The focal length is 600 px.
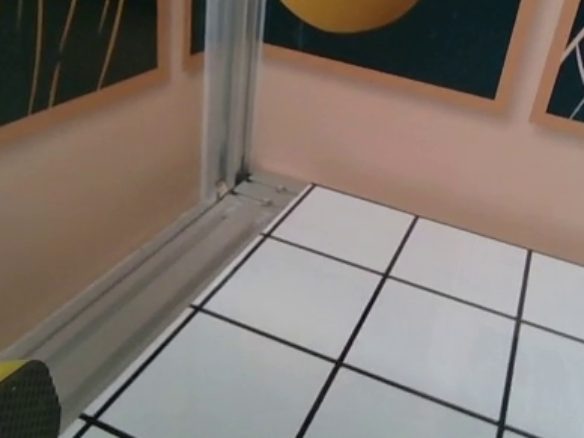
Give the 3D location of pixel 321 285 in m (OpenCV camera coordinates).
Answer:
(0.022, 0.047, 0.436)

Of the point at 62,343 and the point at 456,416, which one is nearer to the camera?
the point at 456,416

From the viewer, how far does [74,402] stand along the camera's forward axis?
1.094ft

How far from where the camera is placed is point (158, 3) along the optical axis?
44.9 cm

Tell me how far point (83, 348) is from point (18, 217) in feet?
0.299

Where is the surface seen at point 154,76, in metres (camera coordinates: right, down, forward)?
(-0.108, -0.113, 0.470)

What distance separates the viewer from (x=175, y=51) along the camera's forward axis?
1.590 ft

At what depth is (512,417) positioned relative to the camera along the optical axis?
34.6cm

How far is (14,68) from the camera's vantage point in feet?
1.148

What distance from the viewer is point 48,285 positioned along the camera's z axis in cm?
41.9

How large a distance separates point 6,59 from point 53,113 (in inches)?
1.95

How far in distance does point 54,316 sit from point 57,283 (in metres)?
0.044

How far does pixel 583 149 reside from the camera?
46.4cm

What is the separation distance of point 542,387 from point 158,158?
0.337m

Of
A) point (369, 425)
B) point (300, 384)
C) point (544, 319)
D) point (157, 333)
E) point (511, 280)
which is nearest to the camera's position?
point (369, 425)

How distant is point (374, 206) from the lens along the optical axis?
537 millimetres

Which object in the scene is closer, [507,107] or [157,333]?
[157,333]

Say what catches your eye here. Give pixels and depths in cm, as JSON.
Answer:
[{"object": "metal corner post", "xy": [234, 6], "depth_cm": 50.7}]
